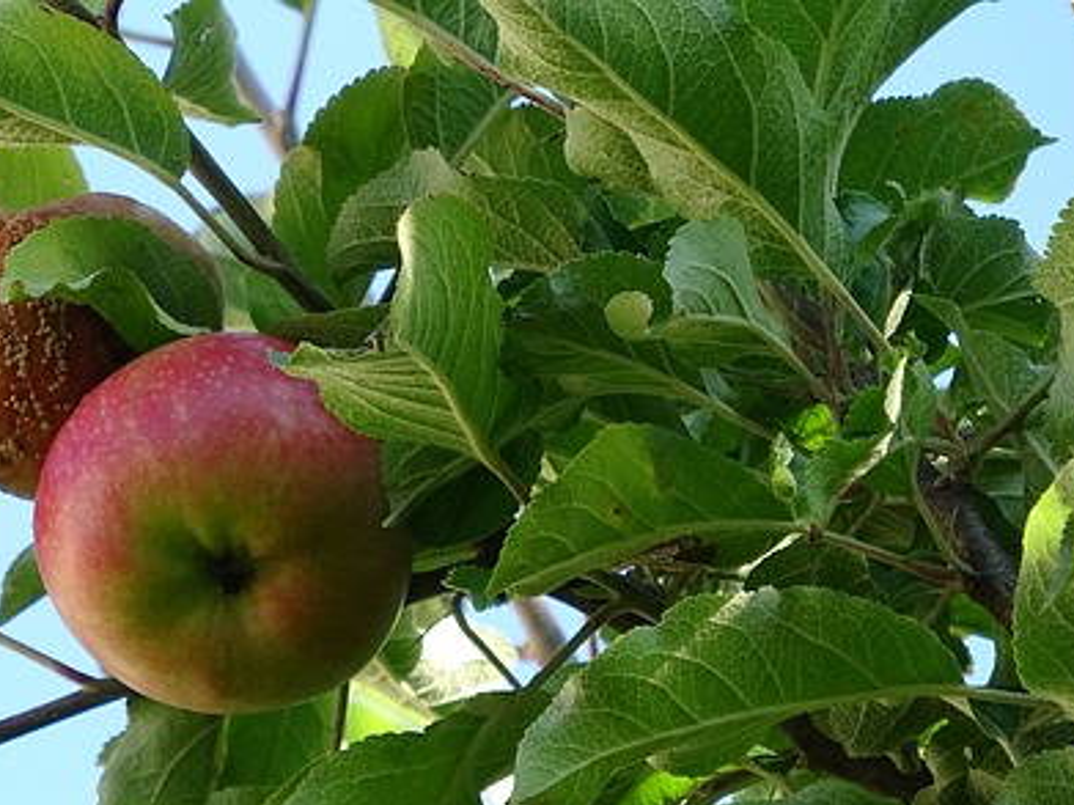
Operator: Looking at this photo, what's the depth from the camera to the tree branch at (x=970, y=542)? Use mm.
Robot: Seen from the camera, the tree branch at (x=970, y=542) lies at a depth of 665 millimeters.
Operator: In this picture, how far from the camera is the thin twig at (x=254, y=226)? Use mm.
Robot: Along the camera's viewing axis, the thin twig at (x=254, y=226) is 742 millimeters out.
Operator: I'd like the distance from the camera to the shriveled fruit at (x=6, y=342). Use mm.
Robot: The depth of the shriveled fruit at (x=6, y=342) is 732 millimeters.
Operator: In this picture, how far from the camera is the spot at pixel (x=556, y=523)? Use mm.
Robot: The scene depth at the spot at pixel (x=556, y=523) is 644 millimeters.
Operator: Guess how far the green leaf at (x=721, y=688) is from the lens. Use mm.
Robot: Measured from the camera, the green leaf at (x=721, y=688) is 641 millimeters away.
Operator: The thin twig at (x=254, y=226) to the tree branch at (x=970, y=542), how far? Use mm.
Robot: A string stretched from the thin twig at (x=254, y=226) to the tree branch at (x=970, y=542) would measure 176 millimeters.
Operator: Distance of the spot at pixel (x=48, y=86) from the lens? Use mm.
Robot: The spot at pixel (x=48, y=86) is at a depth of 703 millimeters.
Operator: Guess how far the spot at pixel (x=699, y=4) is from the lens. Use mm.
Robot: The spot at pixel (x=699, y=4) sits 663 millimeters from the camera.
